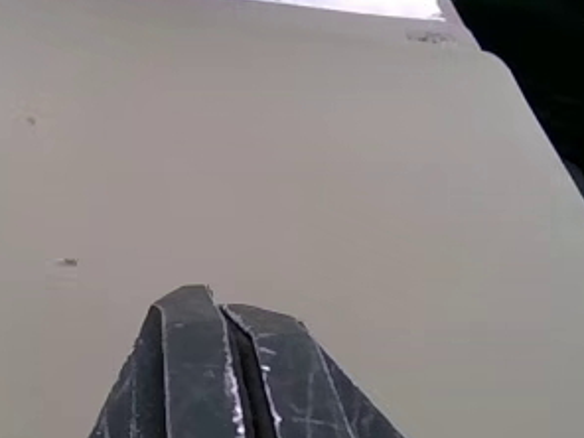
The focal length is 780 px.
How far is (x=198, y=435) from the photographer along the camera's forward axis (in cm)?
6.3

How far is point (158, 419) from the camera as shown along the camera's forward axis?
0.218ft

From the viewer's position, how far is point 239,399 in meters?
0.068

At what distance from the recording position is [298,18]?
1.063ft

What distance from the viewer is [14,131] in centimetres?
21.5

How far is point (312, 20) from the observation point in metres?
0.327
